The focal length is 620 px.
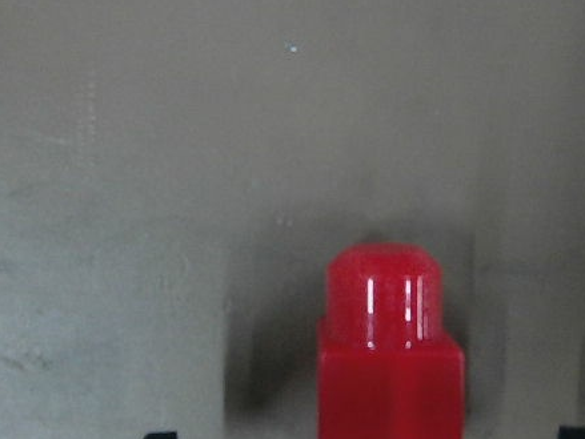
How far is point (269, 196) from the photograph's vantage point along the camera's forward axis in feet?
0.52

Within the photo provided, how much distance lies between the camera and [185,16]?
6.14 inches

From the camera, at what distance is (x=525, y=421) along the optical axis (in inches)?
6.46

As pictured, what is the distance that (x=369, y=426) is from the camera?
0.13 metres

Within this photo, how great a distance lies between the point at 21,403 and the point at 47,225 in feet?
0.16

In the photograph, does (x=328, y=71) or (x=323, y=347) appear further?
(x=328, y=71)

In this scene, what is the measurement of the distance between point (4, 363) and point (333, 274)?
3.62 inches

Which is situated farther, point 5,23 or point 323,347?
point 5,23

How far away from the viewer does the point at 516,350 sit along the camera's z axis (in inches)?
6.39

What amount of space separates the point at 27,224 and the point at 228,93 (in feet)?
0.20

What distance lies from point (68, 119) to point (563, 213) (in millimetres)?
129

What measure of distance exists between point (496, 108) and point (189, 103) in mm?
78

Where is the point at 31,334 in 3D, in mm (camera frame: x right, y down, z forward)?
(-68, 30, 165)

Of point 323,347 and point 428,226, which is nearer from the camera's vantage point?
point 323,347

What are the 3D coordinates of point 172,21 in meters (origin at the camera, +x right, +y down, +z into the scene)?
(-0.030, -0.049, 0.156)

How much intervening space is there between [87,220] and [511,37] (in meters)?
0.12

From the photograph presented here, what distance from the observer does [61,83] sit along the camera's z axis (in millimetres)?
158

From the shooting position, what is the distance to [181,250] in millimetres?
162

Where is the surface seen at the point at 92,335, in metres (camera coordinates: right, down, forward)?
(-0.052, 0.031, 0.165)

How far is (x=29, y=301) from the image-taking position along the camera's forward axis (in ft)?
0.54

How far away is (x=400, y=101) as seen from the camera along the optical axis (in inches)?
6.17
